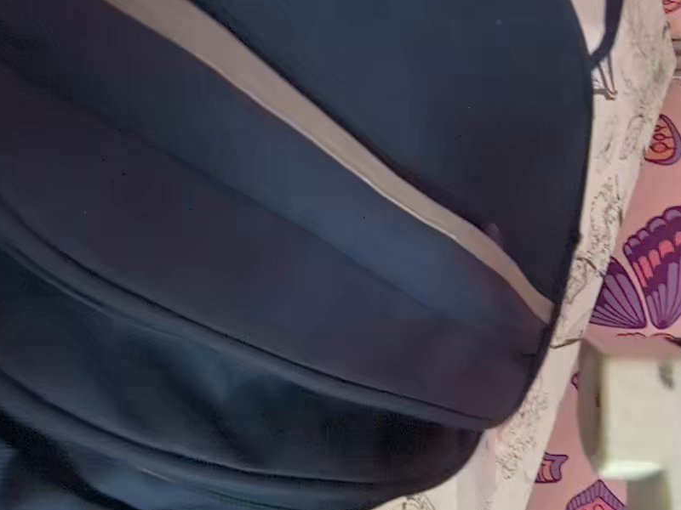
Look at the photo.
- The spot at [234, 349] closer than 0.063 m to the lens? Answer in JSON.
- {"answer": false}
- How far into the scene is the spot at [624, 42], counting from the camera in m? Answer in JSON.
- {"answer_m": 0.612}
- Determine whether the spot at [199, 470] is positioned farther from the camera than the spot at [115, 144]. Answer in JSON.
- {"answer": true}
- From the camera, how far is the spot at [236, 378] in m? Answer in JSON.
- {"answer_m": 0.141}
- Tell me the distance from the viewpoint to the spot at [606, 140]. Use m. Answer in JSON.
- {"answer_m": 0.633}
